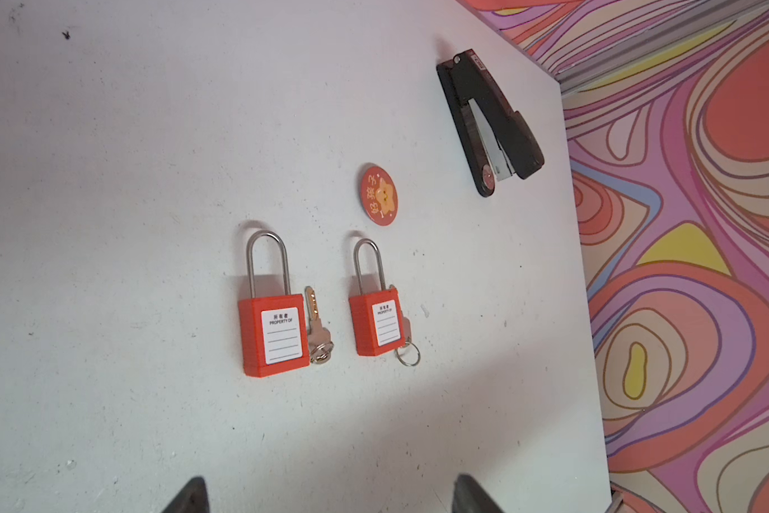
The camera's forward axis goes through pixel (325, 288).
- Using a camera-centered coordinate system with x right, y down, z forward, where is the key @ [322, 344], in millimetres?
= -6, 39, 275
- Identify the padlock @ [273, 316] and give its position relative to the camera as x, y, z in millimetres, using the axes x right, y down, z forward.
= -36, 17, 234
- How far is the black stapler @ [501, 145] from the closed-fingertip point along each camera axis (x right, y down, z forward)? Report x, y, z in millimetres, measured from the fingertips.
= 194, -199, 331
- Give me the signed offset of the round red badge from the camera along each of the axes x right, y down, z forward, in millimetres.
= 42, -82, 329
